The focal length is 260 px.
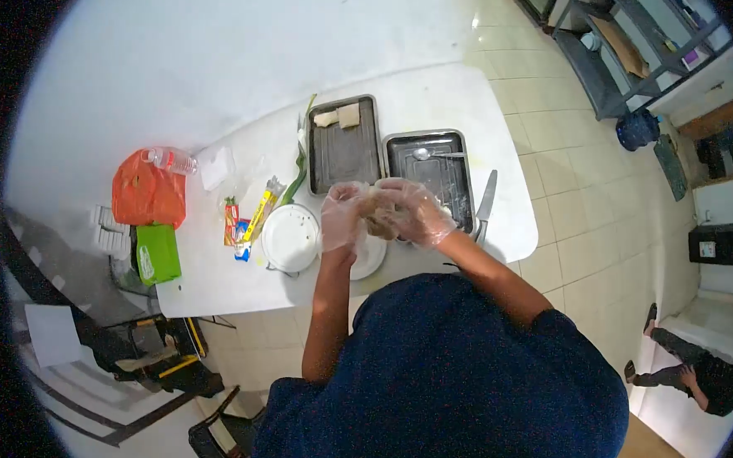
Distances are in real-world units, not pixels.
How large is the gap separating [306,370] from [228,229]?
72.8cm

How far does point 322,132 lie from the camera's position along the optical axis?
860 millimetres

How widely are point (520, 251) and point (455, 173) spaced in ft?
1.062

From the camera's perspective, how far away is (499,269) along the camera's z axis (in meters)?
0.397

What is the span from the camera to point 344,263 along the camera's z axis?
42.6 cm

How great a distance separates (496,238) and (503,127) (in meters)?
0.370

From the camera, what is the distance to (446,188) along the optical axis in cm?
76.5

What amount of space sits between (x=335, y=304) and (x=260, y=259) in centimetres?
56.7

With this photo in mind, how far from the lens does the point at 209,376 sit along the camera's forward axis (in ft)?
5.471

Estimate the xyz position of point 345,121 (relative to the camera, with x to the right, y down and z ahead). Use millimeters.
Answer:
(-79, -373, 836)

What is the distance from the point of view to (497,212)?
713mm

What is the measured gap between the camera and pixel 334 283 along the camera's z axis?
1.376 feet

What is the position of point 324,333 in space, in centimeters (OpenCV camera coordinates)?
(-7.6, 17.8, 41.3)

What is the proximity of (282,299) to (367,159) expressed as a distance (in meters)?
0.570

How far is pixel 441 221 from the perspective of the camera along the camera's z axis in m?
0.425

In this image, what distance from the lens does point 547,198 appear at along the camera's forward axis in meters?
1.303

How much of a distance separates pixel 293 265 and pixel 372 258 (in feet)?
0.933

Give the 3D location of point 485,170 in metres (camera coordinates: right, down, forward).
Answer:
(0.371, -0.187, 0.732)
